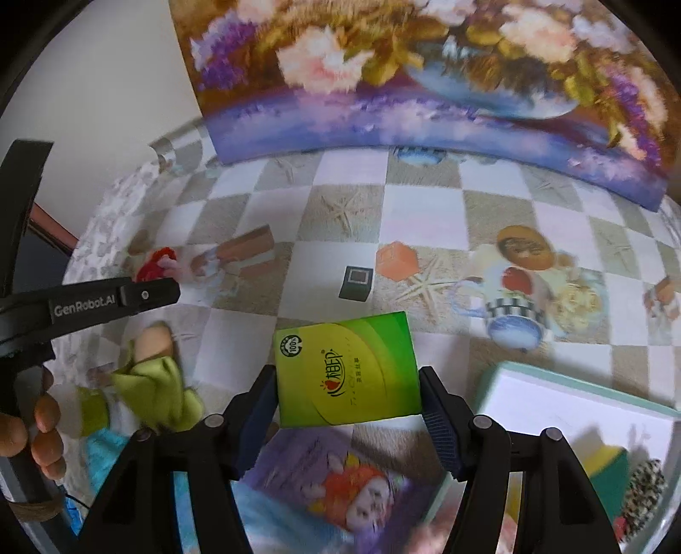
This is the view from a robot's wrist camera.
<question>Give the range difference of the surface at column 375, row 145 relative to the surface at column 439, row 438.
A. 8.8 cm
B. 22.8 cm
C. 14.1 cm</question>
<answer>C. 14.1 cm</answer>
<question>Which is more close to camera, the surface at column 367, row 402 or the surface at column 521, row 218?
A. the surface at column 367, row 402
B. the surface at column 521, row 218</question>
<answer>A. the surface at column 367, row 402</answer>
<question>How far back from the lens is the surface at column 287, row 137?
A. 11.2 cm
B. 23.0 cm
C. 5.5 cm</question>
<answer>B. 23.0 cm</answer>
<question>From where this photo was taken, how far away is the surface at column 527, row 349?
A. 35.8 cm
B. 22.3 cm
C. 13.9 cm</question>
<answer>C. 13.9 cm</answer>
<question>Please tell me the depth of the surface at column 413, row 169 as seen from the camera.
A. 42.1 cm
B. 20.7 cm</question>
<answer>B. 20.7 cm</answer>
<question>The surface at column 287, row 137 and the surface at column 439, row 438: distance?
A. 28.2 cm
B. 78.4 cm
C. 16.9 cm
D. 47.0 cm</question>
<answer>A. 28.2 cm</answer>
